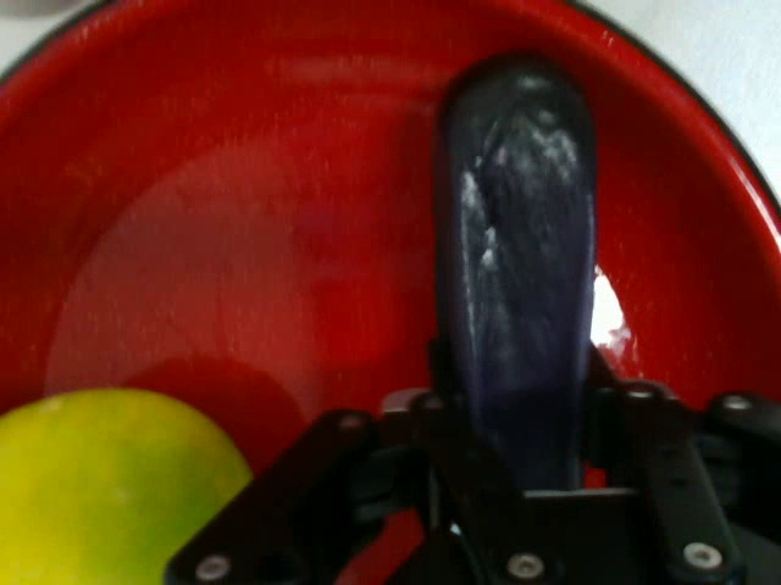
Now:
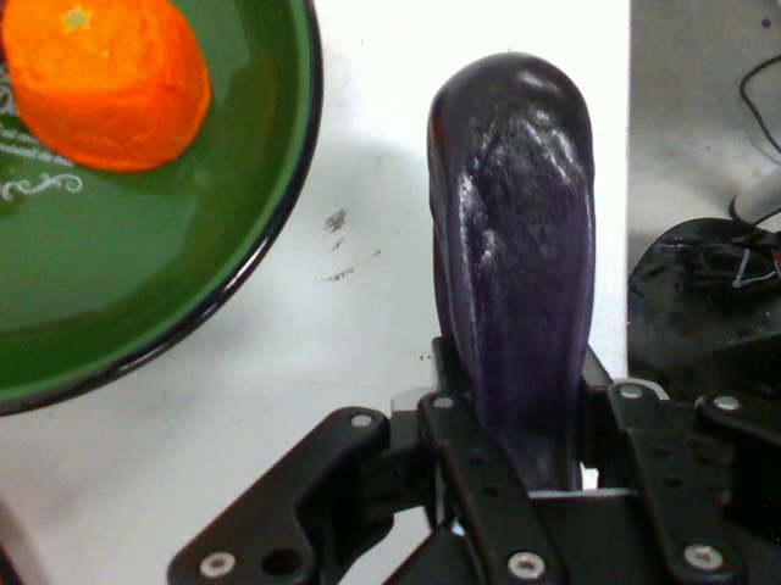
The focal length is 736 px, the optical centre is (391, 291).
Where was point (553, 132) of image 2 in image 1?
moved
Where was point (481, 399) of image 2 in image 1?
moved
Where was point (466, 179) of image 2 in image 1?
moved
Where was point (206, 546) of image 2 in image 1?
on the gripper
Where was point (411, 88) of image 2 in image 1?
out of view
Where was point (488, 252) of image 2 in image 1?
moved
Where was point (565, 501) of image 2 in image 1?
on the gripper
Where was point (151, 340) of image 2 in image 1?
out of view
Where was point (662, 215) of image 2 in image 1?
out of view
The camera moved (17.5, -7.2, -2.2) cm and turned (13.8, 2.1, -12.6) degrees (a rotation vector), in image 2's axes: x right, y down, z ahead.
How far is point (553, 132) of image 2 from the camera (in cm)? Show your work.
In image 1: it moved, so can't triangulate
Estimated depth ≈ 15.8 cm
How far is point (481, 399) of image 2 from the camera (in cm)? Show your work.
In image 1: it moved, so can't triangulate
Estimated depth ≈ 16.7 cm
